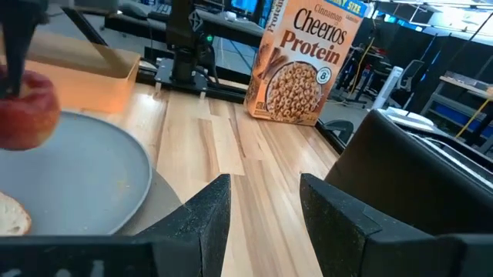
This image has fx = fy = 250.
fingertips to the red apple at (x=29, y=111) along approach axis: 13 cm
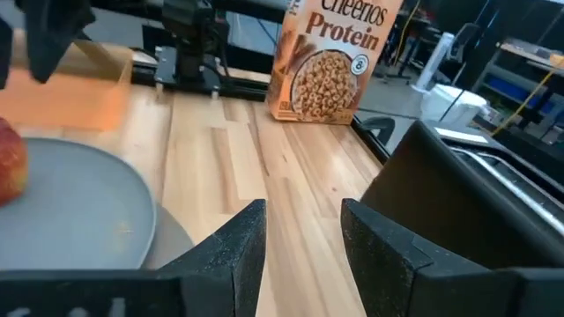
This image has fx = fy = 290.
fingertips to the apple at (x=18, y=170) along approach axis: 14 cm
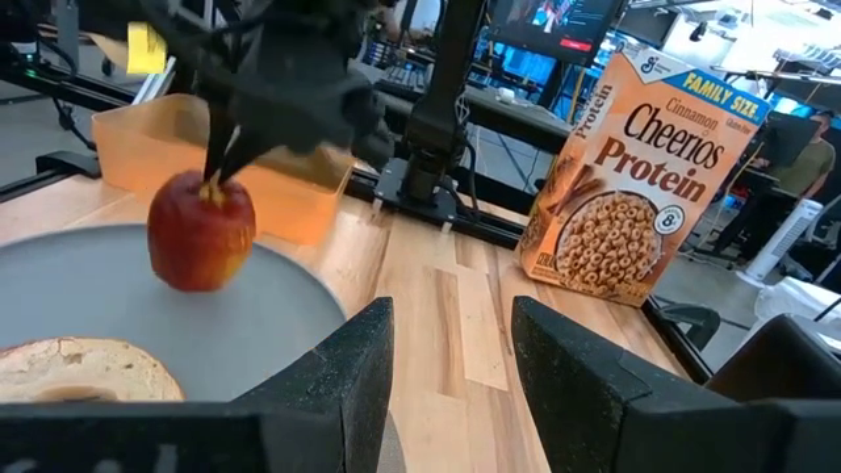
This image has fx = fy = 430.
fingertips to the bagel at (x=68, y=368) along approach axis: 10 cm
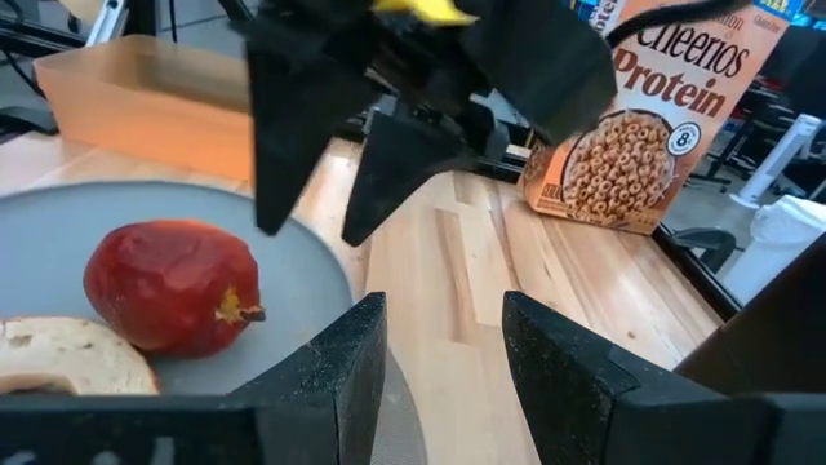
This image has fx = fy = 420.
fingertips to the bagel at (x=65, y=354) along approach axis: 7 cm
